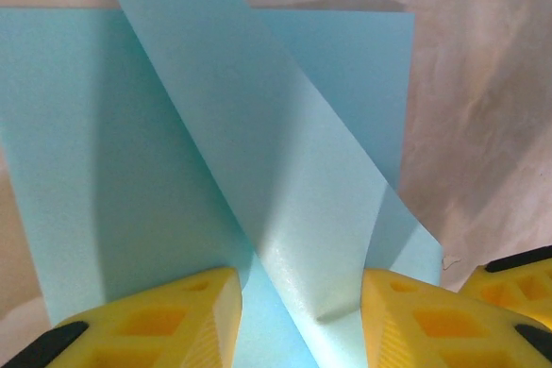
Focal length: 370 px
**Question:** Shift the hand to face the paper at pixel x=305, y=192: how much over and up or down?
[A] 0.001 m to the right; 0.028 m down [B] 0.001 m to the right; 0.028 m up
**Answer:** [B]

